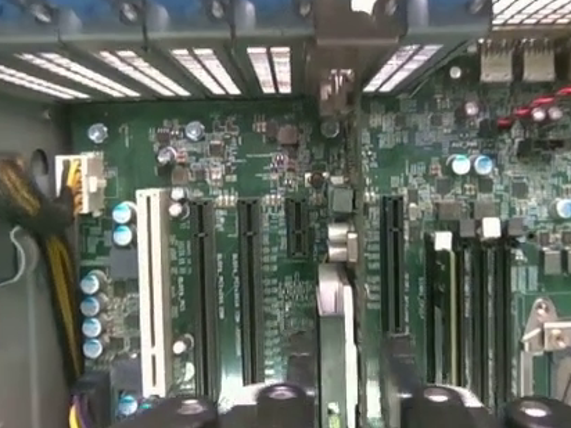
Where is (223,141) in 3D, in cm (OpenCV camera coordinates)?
(-2.7, -3.2, 23.9)

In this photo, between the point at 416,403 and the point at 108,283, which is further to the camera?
the point at 108,283

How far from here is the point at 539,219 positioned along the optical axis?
0.782 ft

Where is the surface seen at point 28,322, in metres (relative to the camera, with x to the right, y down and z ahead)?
(-0.099, 0.041, 0.217)

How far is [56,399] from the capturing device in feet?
0.780

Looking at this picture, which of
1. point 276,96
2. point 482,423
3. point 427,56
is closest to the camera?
point 482,423

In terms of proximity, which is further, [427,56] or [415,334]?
[415,334]

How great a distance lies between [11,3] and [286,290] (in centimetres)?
15.8

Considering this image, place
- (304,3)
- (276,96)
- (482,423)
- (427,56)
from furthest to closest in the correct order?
(276,96)
(427,56)
(304,3)
(482,423)

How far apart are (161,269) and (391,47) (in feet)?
0.455

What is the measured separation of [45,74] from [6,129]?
42mm

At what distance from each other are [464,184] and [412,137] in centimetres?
3.1

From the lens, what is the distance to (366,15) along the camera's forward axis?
0.128m

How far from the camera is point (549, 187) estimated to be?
237 millimetres

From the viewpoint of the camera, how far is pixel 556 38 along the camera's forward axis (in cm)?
21.0

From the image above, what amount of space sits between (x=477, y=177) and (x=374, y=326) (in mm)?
80

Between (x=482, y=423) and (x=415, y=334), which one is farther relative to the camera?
(x=415, y=334)

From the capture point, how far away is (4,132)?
19.8 centimetres

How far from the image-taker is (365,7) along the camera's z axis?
128 millimetres

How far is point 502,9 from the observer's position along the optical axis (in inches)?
6.90

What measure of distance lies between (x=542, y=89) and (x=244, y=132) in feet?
0.435

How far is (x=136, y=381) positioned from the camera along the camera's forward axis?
24.2cm

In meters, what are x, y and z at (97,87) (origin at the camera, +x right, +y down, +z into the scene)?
(-0.068, -0.046, 0.199)
